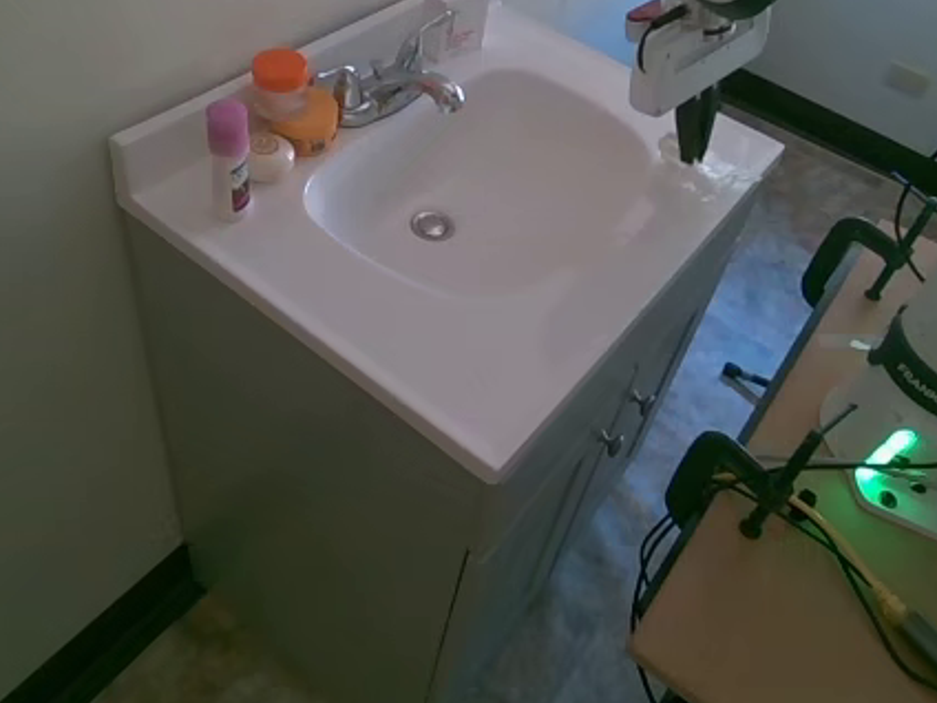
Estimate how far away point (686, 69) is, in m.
0.866
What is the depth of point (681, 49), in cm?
84.6
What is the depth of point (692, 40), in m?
0.854
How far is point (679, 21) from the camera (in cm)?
85.1
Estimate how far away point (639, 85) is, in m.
0.856
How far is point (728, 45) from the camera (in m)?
0.904
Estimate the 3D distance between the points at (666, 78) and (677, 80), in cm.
2.1
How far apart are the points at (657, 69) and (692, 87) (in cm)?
7.0
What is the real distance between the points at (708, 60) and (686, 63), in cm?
3.6
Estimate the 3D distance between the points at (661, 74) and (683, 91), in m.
0.051
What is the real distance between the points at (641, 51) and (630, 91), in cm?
4.9
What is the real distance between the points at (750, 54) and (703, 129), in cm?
9.3
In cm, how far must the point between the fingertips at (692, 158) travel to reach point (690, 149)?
2.7
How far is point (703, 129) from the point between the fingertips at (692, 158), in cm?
3.8
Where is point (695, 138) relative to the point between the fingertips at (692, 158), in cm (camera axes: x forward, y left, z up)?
-3.7, 0.7, 1.9
